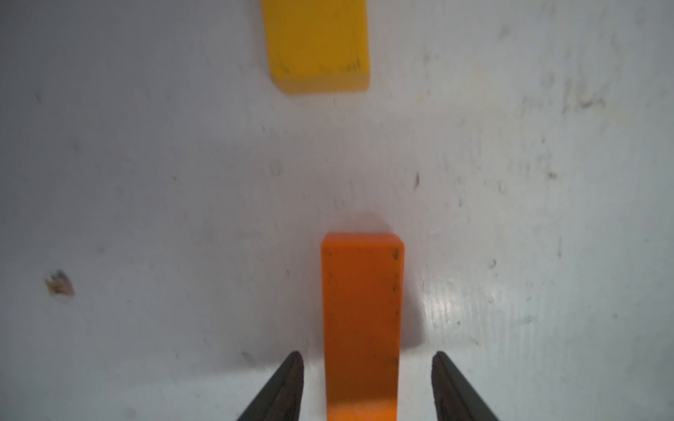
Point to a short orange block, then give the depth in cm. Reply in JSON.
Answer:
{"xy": [360, 309], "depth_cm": 8.0}

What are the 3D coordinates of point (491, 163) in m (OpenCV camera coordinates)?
(0.051, -0.021, 0.088)

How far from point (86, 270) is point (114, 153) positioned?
45 mm

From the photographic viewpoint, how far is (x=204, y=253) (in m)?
0.091

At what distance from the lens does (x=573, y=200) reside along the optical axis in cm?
9.2

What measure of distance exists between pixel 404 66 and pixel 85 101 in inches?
4.23

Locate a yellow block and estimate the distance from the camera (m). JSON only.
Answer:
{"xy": [317, 43], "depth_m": 0.065}

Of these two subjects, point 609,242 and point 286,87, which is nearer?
point 286,87

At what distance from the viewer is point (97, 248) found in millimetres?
89

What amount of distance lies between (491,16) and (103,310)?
176 millimetres

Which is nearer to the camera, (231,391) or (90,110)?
(90,110)

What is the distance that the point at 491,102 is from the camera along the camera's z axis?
3.28 inches

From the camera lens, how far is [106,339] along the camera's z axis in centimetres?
9.6

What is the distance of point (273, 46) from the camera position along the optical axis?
6.5cm

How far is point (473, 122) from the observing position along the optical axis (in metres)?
0.084

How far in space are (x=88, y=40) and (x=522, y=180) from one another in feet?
0.506

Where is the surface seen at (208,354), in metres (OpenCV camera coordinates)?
(-0.063, 0.052, 0.100)

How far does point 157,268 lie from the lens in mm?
91

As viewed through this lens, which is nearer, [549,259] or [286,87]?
[286,87]

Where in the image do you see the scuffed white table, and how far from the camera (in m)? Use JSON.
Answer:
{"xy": [145, 182], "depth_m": 0.085}
